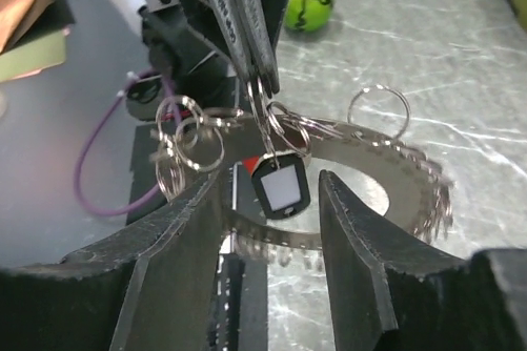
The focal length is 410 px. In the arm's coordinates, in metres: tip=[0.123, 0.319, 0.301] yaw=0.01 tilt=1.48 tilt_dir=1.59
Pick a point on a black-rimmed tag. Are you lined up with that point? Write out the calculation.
Black-rimmed tag: at (279, 178)
Going straight down, the gripper lands at: (271, 189)
Error right in the image: about 0.003 m
Error up in the image: about 0.004 m
Image right, in the arm's axes = (cos(yaw), sin(yaw)) = (cos(0.01), sin(0.01)) = (1.000, 0.010)
Image up, in the arm's axes = (-sin(yaw), cos(yaw)) = (-0.010, 1.000)
Move = error right * image right + error up * image up = 0.003 * (1.000, 0.010) + 0.004 * (-0.010, 1.000) = (0.003, 0.004) m
New position = tip + move = (0.123, 0.319) + (0.003, 0.004) = (0.126, 0.323) m
Distance to move = sqrt(0.003^2 + 0.004^2) = 0.005 m
Lined up (within 0.02 m)? 0.005 < 0.02, so yes
